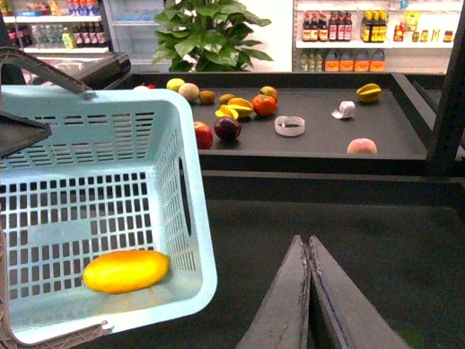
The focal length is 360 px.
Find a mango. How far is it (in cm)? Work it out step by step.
Position in the image: (126, 270)
Opposite edges: (123, 250), (128, 291)
Size in the image = √((128 - 123)² + (291 - 250)²) = 41 px
Real size ≈ 6.2 cm
Distance = focal length · real size / size in the image = 360 · 6.2 / 41 = 54.4 cm
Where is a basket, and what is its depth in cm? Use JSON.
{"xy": [190, 239], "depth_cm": 46.0}
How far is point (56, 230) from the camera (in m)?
0.557
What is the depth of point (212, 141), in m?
1.117
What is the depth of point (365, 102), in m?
1.414
